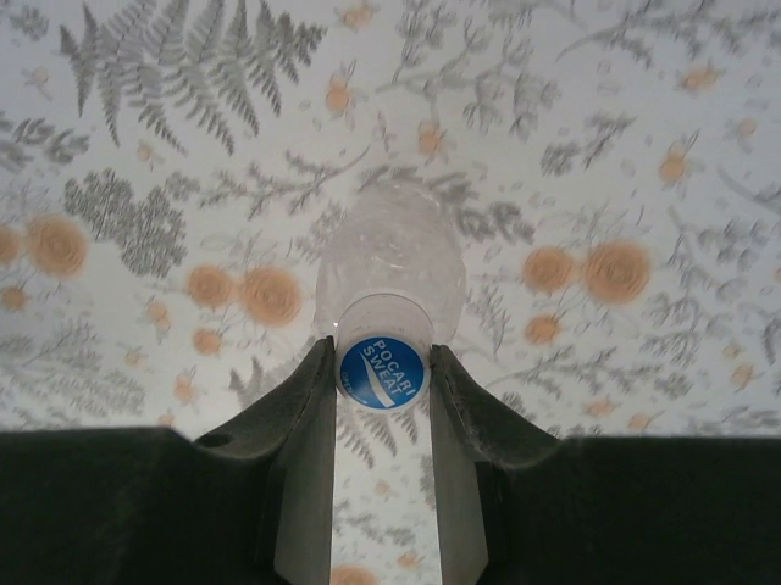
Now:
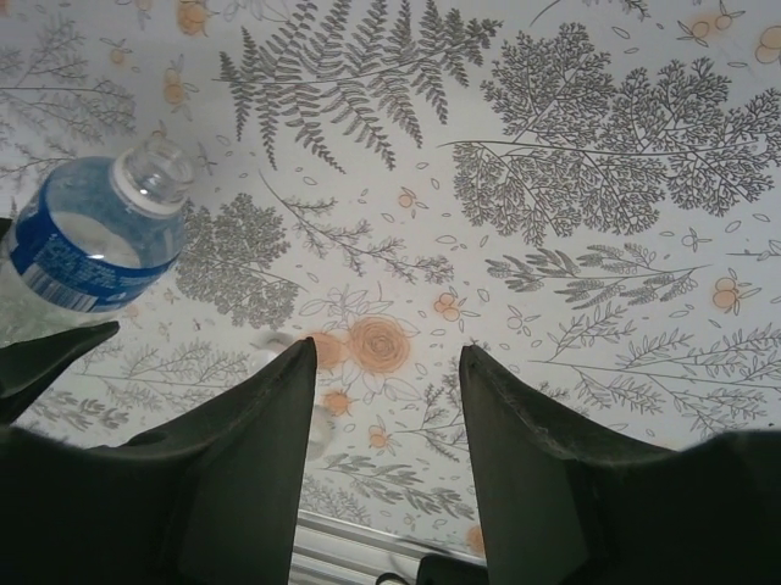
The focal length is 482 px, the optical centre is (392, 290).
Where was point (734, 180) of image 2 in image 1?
hidden
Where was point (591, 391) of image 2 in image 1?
out of view
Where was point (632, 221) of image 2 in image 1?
hidden
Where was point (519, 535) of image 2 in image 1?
on the gripper
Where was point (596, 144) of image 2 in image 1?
hidden
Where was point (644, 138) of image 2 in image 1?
hidden
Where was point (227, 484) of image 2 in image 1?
on the gripper
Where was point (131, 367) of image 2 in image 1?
out of view
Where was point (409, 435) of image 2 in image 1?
out of view
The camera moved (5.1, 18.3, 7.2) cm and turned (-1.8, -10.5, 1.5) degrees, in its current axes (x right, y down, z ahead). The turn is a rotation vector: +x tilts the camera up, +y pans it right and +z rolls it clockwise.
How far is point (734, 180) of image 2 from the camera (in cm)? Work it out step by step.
Same point in image 1: hidden, so can't triangulate
Depth ≈ 23.0 cm
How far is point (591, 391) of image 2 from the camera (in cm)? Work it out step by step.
Same point in image 1: out of view, so can't triangulate
Depth ≈ 27.9 cm
